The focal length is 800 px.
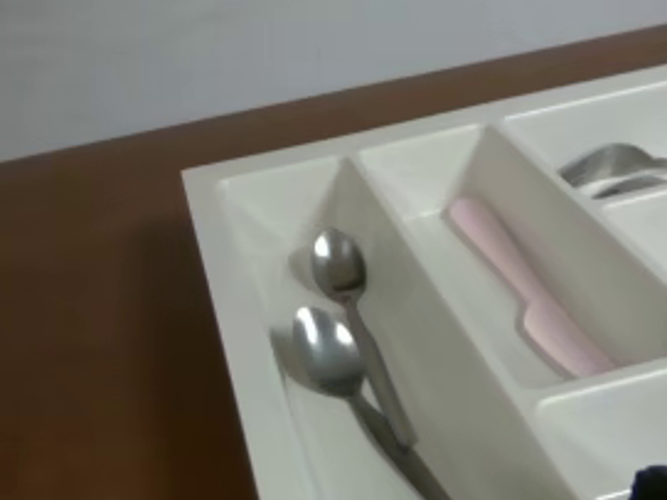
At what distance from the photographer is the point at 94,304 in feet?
1.407

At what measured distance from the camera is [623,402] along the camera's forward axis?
287 mm

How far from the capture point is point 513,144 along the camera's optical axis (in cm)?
43.1

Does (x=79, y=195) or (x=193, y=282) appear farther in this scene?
(x=79, y=195)

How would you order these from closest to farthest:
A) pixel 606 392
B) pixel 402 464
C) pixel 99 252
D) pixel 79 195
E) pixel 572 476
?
pixel 572 476 < pixel 606 392 < pixel 402 464 < pixel 99 252 < pixel 79 195

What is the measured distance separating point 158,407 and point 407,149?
19.5 centimetres

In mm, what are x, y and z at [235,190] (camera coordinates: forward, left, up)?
(433, 55, 32)

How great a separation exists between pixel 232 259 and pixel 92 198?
8.06 inches

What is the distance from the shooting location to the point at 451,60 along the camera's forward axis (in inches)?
25.61

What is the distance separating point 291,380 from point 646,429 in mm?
145

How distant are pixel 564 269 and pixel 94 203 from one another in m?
0.303

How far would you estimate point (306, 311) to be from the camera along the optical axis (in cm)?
35.3

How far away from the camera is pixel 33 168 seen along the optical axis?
577 millimetres

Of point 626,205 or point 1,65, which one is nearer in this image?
point 626,205

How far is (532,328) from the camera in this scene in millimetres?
373

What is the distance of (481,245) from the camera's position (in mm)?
432

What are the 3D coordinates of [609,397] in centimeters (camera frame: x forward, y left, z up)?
(28.4, -9.3, -5.0)

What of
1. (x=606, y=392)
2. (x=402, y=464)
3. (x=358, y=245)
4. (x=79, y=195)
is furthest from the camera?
(x=79, y=195)

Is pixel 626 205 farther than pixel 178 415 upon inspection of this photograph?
Yes

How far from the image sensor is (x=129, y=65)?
585 mm

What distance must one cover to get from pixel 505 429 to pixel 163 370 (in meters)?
0.170

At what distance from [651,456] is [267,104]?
1.357ft

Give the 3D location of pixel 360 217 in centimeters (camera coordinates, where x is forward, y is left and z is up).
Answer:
(42.4, -1.3, 1.7)
